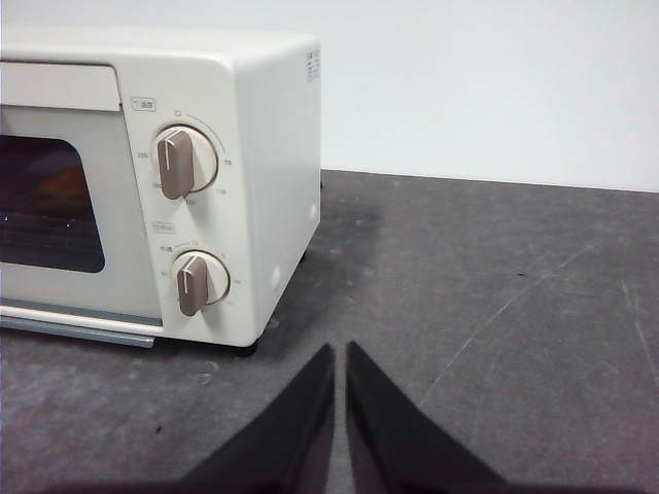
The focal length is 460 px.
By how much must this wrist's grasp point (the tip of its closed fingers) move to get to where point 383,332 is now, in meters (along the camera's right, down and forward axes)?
(0.035, 0.040, 0.245)

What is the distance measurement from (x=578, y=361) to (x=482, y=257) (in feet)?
0.531

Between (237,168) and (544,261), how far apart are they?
359 mm

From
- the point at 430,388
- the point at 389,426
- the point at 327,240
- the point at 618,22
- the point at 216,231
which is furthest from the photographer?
the point at 618,22

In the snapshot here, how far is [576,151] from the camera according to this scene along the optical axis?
26.29 inches

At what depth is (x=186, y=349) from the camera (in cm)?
34.3

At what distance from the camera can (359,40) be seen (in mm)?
636

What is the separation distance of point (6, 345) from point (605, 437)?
16.15 inches

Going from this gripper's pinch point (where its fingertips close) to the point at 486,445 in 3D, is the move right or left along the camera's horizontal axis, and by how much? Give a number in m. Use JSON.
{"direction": "right", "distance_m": 0.087}

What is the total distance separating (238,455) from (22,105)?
0.866 ft

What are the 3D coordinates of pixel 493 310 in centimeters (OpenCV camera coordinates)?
(13.4, 5.6, 40.1)

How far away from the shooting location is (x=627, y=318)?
1.293ft

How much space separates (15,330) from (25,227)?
4.19 inches

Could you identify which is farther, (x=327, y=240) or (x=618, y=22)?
(x=618, y=22)

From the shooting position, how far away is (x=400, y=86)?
658 millimetres

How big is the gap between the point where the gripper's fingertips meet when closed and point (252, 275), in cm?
16.7

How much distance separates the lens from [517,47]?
0.614m

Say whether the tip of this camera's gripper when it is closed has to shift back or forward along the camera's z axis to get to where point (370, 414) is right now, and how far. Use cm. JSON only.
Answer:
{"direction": "back", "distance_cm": 4.0}

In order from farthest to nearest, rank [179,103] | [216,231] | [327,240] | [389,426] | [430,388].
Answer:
[327,240] > [430,388] > [216,231] > [179,103] > [389,426]

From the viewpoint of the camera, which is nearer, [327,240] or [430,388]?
[430,388]

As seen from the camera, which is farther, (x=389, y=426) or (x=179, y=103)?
(x=179, y=103)

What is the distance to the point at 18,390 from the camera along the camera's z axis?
0.301 meters

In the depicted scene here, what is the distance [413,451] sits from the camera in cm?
7.2

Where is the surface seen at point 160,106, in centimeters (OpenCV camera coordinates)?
(-9.1, -7.2, 24.0)

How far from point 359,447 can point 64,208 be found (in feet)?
0.866

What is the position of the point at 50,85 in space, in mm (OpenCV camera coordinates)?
(-151, -84, 245)

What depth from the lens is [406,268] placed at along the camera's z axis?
1.518 ft
